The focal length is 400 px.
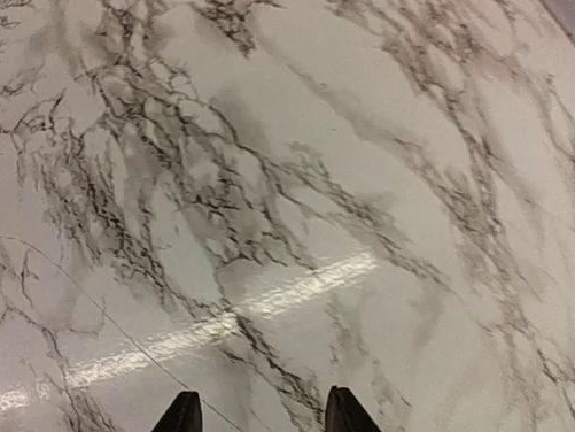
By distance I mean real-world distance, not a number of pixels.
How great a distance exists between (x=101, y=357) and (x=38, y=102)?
0.591ft

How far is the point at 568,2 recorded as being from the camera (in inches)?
12.02

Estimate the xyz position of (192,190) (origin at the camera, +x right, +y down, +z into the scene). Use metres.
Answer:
(-0.056, -0.015, 0.226)

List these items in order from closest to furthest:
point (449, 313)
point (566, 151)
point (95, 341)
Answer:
point (95, 341) → point (449, 313) → point (566, 151)

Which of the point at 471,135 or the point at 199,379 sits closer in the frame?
the point at 199,379

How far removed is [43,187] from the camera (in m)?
0.22

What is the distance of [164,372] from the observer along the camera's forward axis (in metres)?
0.20

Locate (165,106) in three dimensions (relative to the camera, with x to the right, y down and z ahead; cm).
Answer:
(-7.8, -7.1, 24.0)

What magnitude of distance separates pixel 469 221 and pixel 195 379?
0.19 m

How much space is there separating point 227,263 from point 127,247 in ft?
0.19

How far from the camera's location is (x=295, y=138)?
241 mm

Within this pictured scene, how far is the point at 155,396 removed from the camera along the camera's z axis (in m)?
0.19

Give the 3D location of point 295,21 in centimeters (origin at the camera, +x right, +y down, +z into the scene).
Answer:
(0.7, -14.3, 26.9)

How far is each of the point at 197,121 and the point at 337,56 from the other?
10.8cm

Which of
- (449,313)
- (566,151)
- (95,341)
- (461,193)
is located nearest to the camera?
(95,341)

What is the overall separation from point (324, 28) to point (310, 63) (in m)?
0.04

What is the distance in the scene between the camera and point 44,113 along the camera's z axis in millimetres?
232

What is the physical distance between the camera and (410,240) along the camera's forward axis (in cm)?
23.0

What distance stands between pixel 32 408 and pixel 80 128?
180mm

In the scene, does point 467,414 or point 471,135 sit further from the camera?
point 471,135

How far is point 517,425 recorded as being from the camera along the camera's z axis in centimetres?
20.3

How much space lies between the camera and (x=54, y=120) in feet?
0.76

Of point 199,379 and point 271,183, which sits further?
point 271,183
